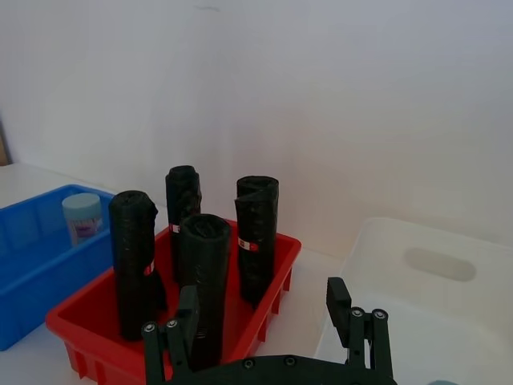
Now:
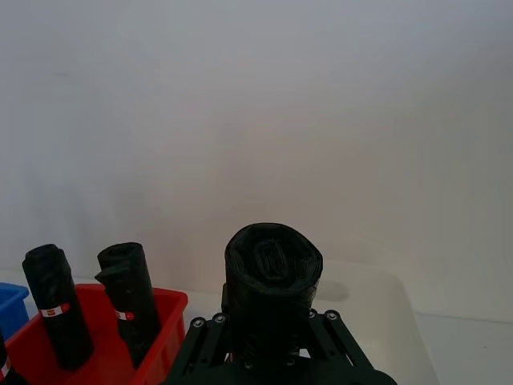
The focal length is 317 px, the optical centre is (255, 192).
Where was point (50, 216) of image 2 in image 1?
[168, 149]
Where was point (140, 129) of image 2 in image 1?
[277, 72]
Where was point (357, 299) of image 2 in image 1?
[487, 283]
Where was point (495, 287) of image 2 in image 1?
out of view
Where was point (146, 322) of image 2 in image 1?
[265, 256]
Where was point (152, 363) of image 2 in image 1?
[275, 294]
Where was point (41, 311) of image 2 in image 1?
[172, 226]
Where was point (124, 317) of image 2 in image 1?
[248, 247]
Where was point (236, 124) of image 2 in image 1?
[382, 77]
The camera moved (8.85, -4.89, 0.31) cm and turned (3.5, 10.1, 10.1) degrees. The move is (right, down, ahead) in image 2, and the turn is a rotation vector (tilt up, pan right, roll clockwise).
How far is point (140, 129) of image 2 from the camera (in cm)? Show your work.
Match in image 1: (277, 72)
Lens distortion: small
With the camera's turn undone = (277, 72) rotated by (-3.5, -10.1, -10.1) degrees = (202, 96)
Parallax in x = 202 − 140 = 62 px
Pixels from centre = 202 − 255 = -53 px
Depth = (focal length × move right − pixels from centre × move ahead) / parallax = (317 × 8.85 − (-53) × 0.31) / 62 = (2805.45 − (-16.43)) / 62 = 2821.88 / 62 = 45.5 cm
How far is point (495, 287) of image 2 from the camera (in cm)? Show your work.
Match in image 1: out of view, so can't triangulate
Depth by eye ≈ 42.8 cm
